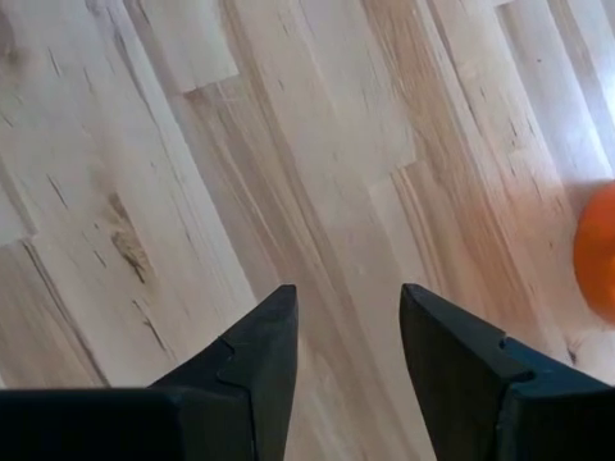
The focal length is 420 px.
How far back from the lens is point (27,278)? Answer in cm. Leave out the unit.
21.7
How far back from the lens is point (459,202)? Answer in cm. Leave out the unit.
26.8
How far back from the lens is point (176,309)? Answer in cm. Leave out the unit.
23.1
How far back from the lens is point (342,373)? Answer in cm. Leave out the unit.
24.9
How far back from the lens is point (171,196)? Answer in cm. Leave out the unit.
23.2
How far back from the lens is point (522,305)? Answer in cm. Leave out the unit.
27.6
Not the pixel distance, the real one: how far is point (33,327) from point (176,309)? Answer in cm. Leave out the unit.
7.1
